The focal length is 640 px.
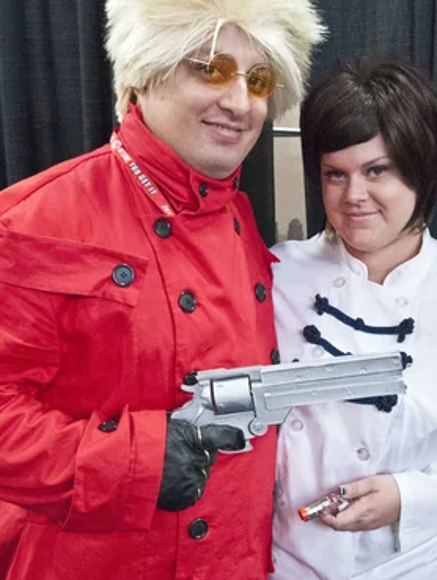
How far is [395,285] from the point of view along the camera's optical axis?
1.05 m

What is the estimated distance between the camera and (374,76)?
103 cm

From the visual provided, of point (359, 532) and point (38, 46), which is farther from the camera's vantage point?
point (38, 46)

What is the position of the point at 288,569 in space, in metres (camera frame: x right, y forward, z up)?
(0.12, 1.07, -0.48)

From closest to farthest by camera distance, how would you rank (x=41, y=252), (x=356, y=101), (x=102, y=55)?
(x=41, y=252) → (x=356, y=101) → (x=102, y=55)

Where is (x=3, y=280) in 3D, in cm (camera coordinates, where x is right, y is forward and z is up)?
(-28, 84, 1)

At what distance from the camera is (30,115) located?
5.23ft

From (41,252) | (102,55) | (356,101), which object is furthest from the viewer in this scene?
(102,55)

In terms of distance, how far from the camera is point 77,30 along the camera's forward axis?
5.06 feet

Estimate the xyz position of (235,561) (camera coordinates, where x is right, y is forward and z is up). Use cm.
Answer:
(3, 99, -43)

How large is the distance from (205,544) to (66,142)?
105 centimetres

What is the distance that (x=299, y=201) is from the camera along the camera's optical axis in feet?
5.15

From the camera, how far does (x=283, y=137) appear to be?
1.54m

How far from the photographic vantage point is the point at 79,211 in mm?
915

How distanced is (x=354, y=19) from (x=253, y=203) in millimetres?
417

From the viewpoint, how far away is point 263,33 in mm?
939

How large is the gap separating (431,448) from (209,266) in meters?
0.47

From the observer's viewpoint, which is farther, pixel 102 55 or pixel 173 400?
pixel 102 55

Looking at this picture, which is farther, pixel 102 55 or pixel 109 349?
pixel 102 55

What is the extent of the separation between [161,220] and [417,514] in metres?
0.60

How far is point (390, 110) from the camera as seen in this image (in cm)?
99

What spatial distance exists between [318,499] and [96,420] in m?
0.40

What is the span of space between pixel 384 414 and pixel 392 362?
0.14 metres
